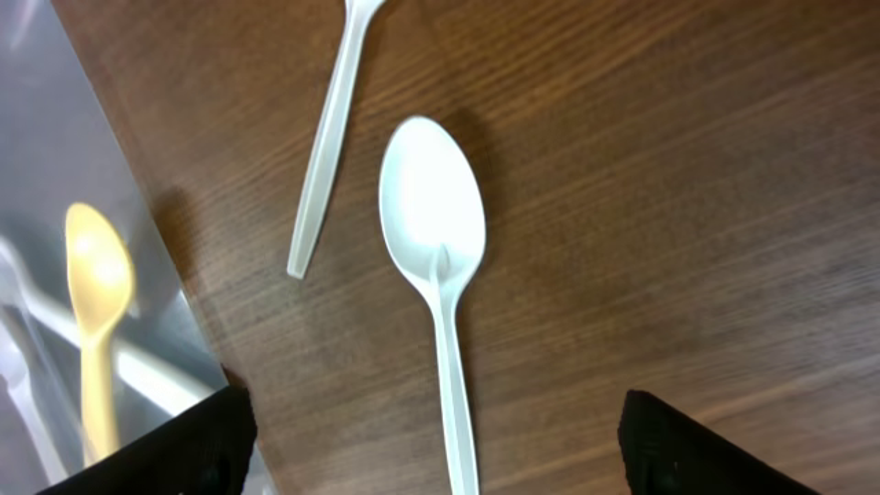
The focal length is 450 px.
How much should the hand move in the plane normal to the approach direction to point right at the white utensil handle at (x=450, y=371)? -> 0.5 cm to the right / 4.5 cm down.
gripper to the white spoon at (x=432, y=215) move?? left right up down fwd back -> 0.2 cm to the left / 1.5 cm up / 7.9 cm forward.
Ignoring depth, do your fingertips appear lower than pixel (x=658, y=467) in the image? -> No.
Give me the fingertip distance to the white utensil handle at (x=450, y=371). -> About 8.0 cm.
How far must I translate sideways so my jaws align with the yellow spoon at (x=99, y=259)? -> 13.8 cm to the left.
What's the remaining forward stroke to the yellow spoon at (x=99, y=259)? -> About 9.0 cm.
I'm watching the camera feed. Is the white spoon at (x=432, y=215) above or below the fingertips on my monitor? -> Above.
